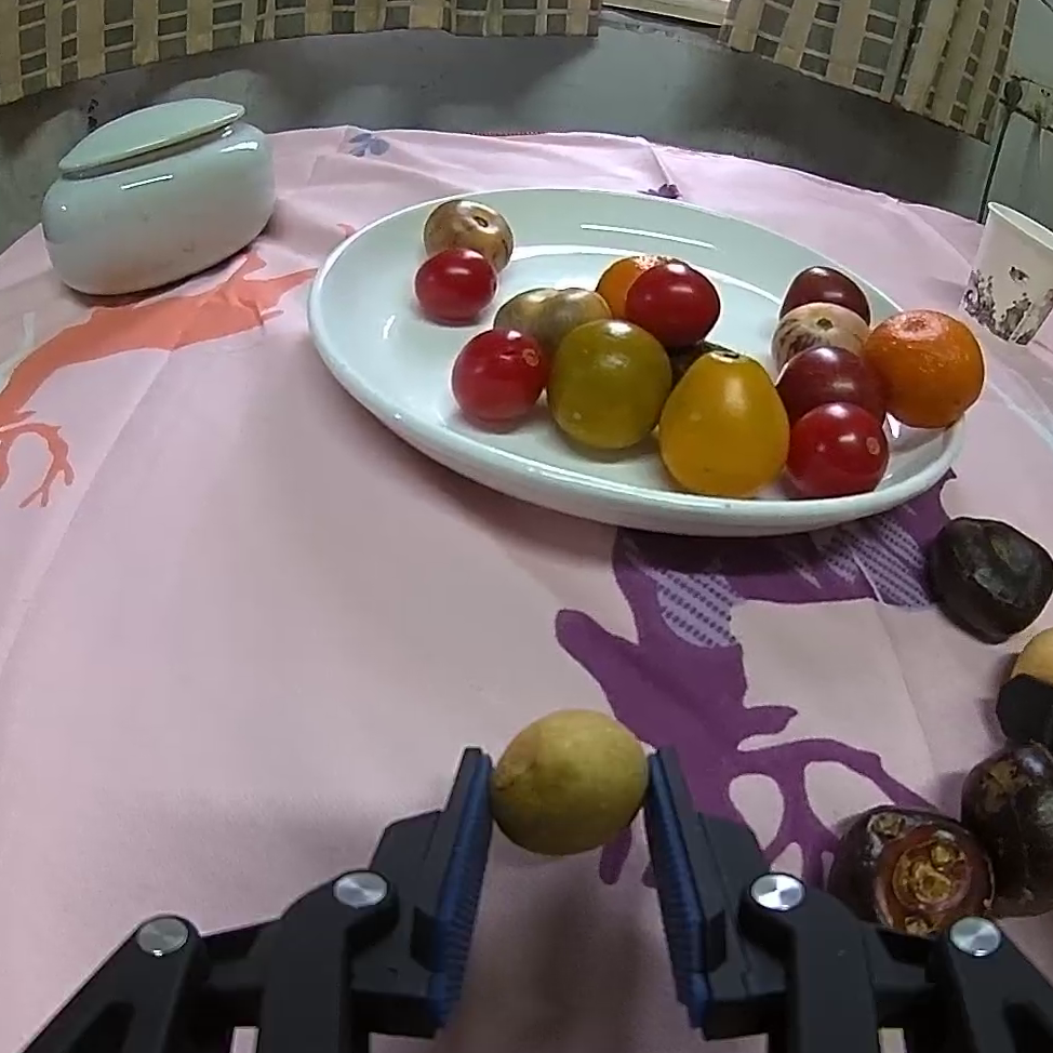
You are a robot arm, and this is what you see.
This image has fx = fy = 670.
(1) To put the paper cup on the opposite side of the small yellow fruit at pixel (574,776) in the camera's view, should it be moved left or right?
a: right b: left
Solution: b
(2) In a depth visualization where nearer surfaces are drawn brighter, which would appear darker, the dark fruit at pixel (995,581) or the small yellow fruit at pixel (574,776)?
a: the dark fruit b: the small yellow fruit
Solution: a
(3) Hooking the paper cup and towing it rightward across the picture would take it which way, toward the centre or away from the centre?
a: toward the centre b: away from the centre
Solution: b
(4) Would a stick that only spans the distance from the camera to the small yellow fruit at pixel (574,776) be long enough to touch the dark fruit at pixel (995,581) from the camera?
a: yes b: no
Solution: b
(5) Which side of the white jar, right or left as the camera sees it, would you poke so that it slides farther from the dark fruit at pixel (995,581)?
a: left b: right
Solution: b
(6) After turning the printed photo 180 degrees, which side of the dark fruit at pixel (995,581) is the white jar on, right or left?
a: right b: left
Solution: a
